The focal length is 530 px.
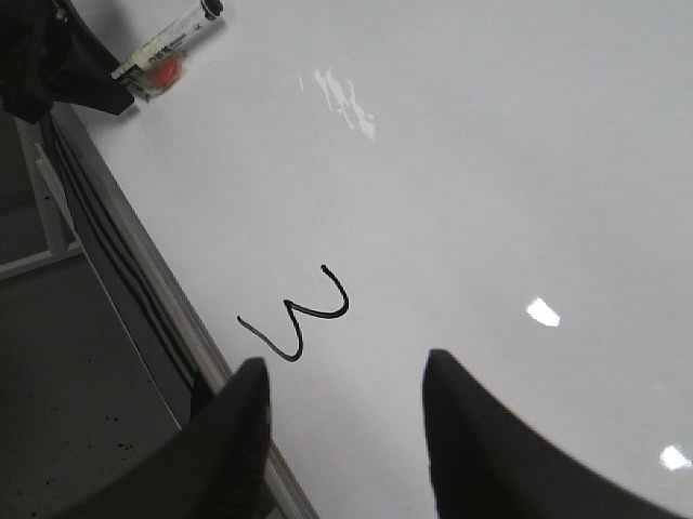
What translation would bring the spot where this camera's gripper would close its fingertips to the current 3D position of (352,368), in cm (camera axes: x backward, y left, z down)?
(-20.5, 0.0, 4.1)

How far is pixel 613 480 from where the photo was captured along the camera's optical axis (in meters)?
0.25

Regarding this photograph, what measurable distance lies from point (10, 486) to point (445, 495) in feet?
3.80

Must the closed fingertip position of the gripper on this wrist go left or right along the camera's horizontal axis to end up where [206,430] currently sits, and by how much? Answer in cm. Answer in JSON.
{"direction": "left", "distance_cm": 2.3}

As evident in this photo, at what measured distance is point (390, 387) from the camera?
0.31 meters

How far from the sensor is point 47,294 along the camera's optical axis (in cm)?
121.3

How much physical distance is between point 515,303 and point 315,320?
125mm

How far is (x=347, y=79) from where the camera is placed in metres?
0.34

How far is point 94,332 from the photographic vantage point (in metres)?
1.19

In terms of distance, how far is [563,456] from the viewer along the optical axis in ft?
0.24

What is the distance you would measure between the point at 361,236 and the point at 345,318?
5.2 cm

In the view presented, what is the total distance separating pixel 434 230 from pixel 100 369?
3.512 ft

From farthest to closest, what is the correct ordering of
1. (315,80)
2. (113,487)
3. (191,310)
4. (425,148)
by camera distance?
(191,310)
(315,80)
(425,148)
(113,487)

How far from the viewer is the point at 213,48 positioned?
402 mm

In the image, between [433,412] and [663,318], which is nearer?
[433,412]

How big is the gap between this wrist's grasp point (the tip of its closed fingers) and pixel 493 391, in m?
0.18

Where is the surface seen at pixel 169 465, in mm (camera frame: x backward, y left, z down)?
(-73, 25, 30)

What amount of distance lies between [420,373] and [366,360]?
35 millimetres

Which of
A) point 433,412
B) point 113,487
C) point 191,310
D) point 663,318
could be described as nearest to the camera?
point 113,487

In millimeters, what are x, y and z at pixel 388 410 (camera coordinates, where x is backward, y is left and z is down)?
(-310, -22, 95)

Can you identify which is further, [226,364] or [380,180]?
[226,364]

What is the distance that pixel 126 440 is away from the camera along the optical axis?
1083 millimetres

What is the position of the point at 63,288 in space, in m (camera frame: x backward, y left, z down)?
(-1.231, 0.662, 0.092)

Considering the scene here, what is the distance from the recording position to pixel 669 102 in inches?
9.57

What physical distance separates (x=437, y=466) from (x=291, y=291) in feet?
0.82

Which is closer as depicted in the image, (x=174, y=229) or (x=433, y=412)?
(x=433, y=412)

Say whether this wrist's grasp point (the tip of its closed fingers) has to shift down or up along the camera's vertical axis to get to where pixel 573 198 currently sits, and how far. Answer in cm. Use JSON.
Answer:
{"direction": "up", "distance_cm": 5.6}
